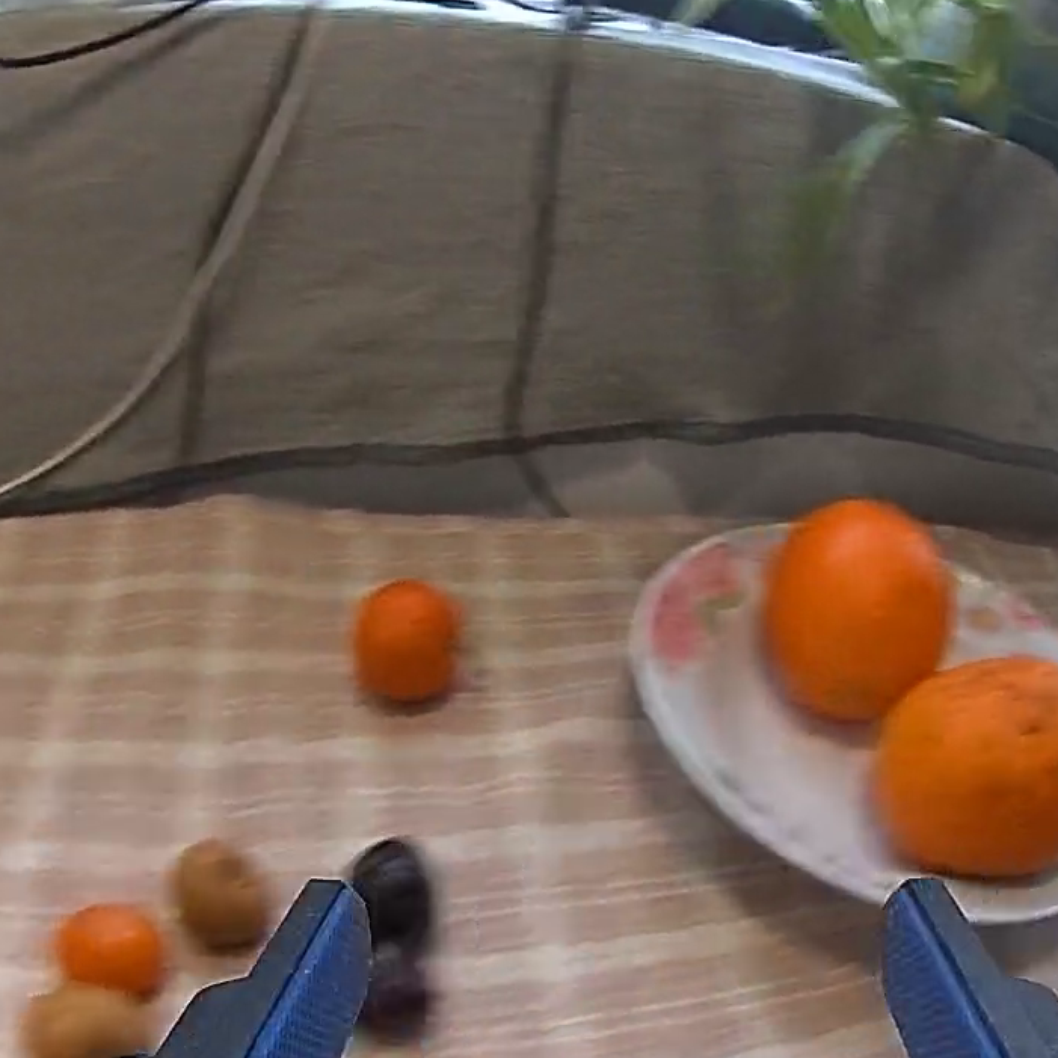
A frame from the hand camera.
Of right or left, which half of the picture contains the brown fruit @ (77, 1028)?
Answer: left
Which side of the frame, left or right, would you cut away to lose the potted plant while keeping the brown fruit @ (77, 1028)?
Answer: right
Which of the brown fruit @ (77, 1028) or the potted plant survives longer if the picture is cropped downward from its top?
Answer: the brown fruit
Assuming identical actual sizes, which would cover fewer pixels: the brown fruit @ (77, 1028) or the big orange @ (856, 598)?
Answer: the big orange
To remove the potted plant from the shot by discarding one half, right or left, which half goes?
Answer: right
